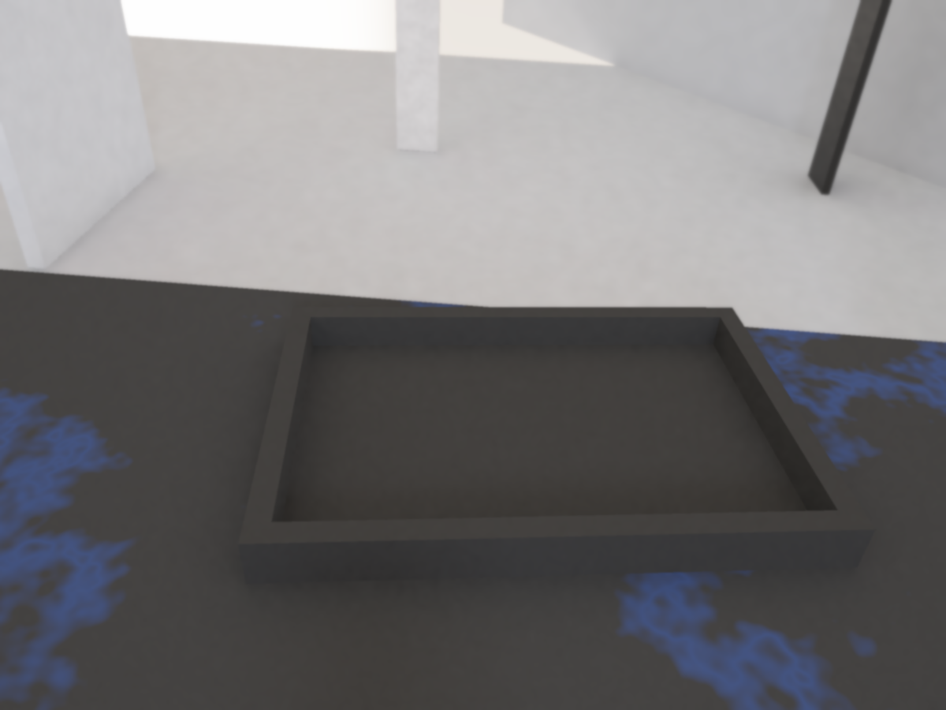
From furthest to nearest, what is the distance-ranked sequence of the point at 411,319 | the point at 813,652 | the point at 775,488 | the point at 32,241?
the point at 32,241
the point at 411,319
the point at 775,488
the point at 813,652

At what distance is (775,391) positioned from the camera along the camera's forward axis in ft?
0.877

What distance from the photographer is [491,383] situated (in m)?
0.286

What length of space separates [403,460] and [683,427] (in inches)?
3.82

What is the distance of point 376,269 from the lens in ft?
7.475

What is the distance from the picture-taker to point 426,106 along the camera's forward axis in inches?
116.66

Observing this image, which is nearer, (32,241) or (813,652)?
(813,652)

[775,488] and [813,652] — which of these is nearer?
[813,652]

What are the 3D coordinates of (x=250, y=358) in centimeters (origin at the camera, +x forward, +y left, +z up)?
(29.7, 8.4, -0.1)

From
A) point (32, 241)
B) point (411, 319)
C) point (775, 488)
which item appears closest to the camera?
point (775, 488)

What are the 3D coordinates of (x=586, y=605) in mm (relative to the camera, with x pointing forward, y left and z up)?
(211, -31, -67)

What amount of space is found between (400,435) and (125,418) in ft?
0.308

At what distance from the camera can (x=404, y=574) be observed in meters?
0.214

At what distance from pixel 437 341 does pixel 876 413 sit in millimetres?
164

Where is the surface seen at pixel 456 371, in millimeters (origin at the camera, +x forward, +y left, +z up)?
(291, 6, -6)

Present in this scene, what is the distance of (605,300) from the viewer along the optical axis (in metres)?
2.189

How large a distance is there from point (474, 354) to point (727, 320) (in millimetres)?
99

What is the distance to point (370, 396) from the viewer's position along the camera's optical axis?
0.907 ft

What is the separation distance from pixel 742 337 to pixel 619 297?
6.378 feet

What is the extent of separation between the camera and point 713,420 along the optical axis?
0.896 ft

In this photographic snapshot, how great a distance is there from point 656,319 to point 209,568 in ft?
0.603

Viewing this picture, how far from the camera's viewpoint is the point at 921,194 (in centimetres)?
292.4
